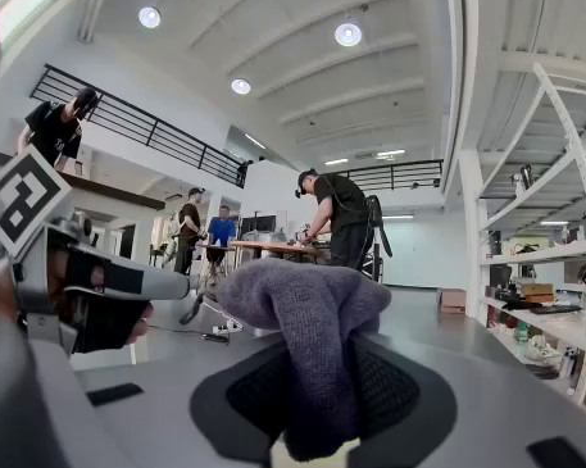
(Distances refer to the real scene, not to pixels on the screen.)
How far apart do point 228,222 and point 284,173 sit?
2.39m

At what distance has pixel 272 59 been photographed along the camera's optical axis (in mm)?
4272

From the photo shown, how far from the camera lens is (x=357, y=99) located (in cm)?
492.1

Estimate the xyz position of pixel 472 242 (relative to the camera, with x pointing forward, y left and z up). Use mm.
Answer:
(1821, -2248, -113)

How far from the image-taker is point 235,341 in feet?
4.20

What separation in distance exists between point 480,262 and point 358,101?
18.451 feet

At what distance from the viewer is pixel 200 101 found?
5019 millimetres

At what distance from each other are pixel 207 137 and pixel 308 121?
348.5cm

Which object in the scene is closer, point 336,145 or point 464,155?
point 464,155

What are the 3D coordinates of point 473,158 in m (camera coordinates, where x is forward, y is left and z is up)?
(1.897, -2.479, 1.088)

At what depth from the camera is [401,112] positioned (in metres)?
4.91

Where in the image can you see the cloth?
(308, 310)

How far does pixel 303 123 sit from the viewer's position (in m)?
6.53

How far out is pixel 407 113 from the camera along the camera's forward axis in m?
4.88

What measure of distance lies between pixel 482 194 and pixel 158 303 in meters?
3.97

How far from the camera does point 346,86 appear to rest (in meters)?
4.70

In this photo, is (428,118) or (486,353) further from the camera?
(428,118)

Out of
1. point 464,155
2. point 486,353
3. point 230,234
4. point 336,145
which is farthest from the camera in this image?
point 336,145
